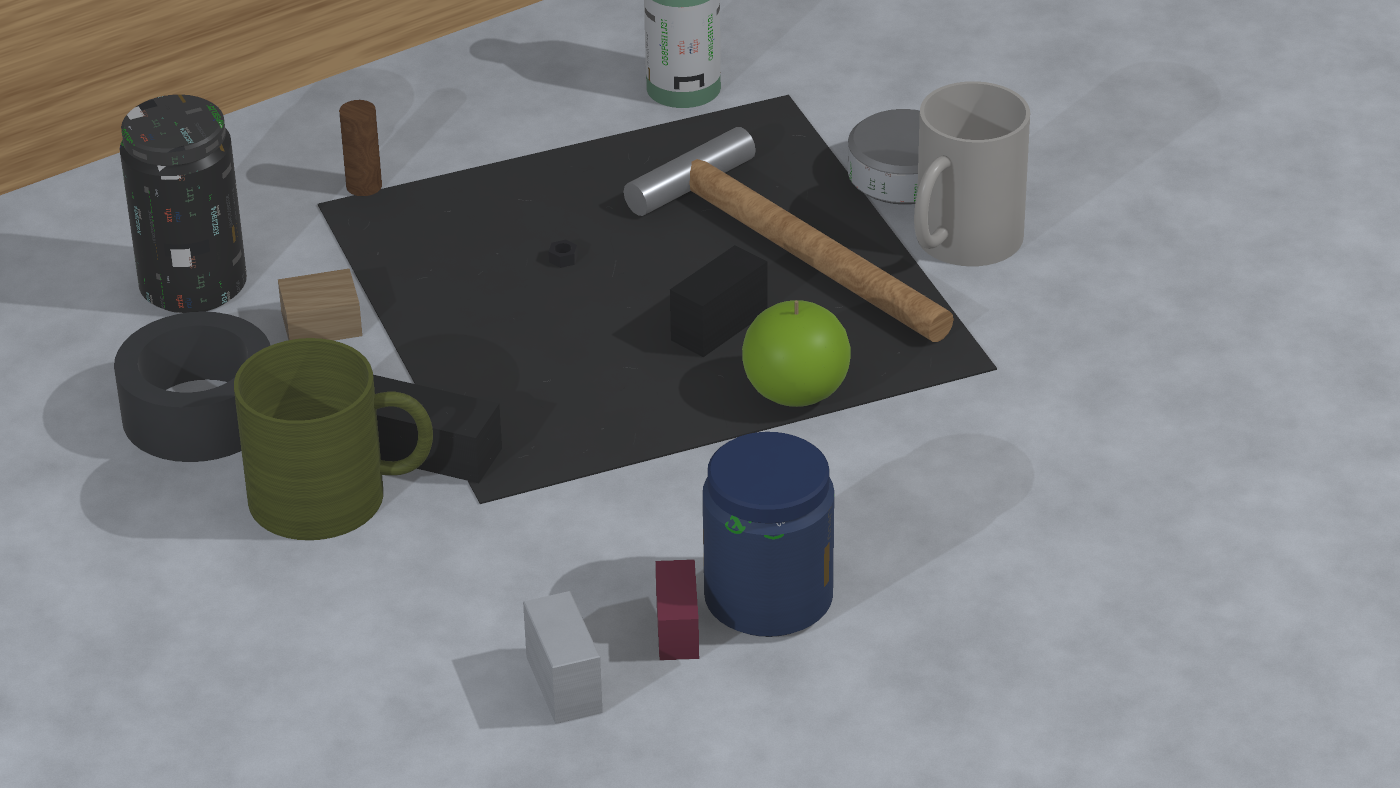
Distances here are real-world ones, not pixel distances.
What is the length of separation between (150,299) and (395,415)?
0.865ft

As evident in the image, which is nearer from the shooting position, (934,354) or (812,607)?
(812,607)

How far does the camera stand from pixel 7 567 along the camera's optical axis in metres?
2.325

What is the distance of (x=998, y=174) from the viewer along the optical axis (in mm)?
2529

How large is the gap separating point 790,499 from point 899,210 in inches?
19.35

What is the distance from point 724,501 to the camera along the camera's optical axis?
2.203 m

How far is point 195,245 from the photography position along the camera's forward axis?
8.205ft

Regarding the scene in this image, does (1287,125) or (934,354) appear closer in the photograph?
(934,354)

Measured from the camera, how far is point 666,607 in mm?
2233

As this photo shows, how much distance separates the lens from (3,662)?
2.252 m

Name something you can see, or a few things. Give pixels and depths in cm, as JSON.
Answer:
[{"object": "mug", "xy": [316, 438], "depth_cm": 229.0}, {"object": "block", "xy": [563, 657], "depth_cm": 217.6}]

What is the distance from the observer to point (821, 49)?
9.219 feet

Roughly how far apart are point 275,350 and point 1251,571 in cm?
66.4

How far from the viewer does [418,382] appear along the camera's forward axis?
2.473 meters

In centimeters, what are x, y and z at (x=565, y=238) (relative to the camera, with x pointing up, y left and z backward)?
(11.6, 10.0, -260.8)

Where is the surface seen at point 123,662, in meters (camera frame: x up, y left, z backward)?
(-0.172, 0.370, -2.250)

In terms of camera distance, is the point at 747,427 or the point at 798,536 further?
the point at 747,427

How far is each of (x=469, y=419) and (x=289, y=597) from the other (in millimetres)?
180
